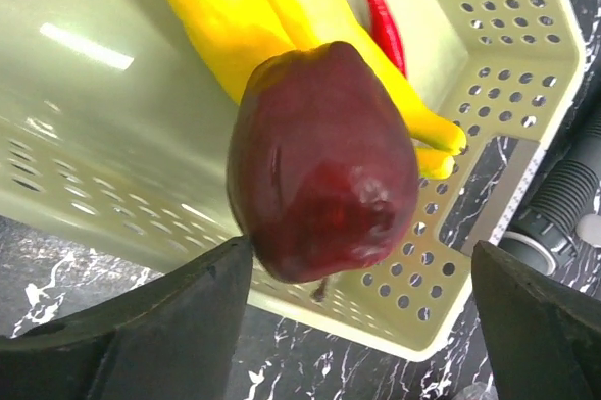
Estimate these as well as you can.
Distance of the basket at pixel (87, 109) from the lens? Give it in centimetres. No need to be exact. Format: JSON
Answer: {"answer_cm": 18}
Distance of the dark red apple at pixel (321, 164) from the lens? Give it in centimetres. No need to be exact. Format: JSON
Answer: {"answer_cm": 13}
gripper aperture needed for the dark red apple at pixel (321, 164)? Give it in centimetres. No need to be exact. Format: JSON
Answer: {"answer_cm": 6}
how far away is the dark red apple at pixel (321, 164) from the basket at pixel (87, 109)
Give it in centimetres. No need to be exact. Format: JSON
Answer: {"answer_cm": 12}
